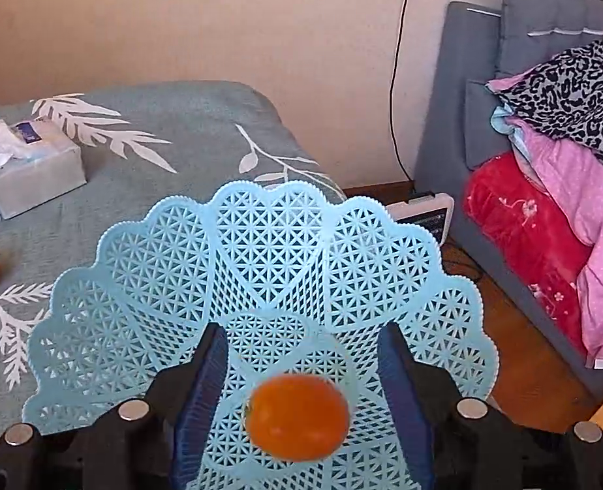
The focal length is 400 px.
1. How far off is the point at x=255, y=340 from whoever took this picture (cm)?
22.6 centimeters
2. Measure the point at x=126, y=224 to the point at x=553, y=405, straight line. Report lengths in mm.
1232 millimeters
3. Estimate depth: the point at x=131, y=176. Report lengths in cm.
35.7 centimeters
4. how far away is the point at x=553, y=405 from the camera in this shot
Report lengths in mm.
958 millimeters
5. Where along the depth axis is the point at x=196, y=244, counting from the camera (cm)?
23.8 centimeters
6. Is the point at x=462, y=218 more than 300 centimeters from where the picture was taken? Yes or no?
No
